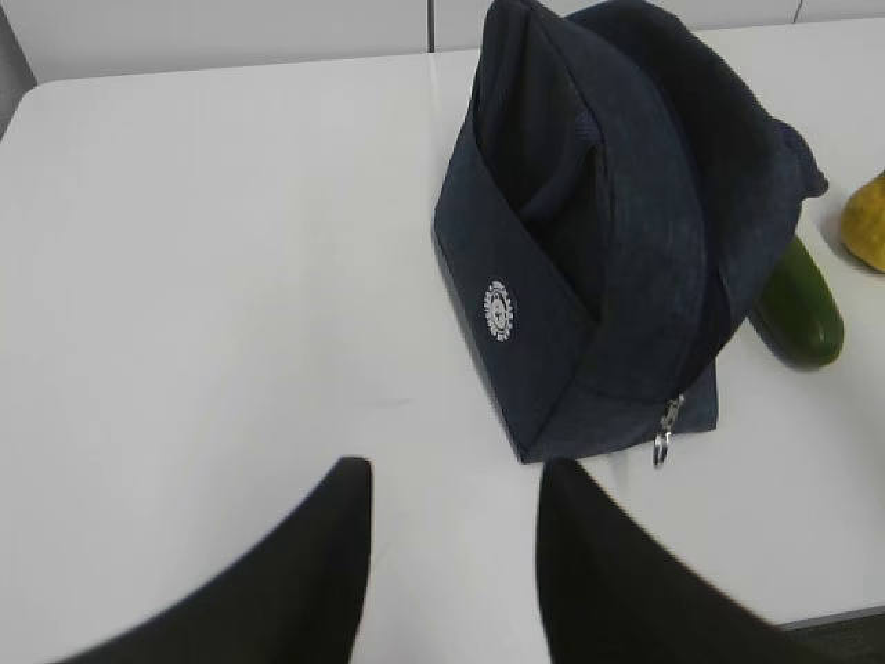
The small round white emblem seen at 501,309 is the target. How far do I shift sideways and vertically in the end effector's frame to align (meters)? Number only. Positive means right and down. [0.029, 0.064]
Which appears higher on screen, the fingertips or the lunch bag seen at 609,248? the lunch bag seen at 609,248
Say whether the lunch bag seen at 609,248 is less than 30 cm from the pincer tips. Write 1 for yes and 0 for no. 1
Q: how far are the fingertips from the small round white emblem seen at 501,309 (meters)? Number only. 0.263
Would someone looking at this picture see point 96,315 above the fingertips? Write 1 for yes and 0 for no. 1
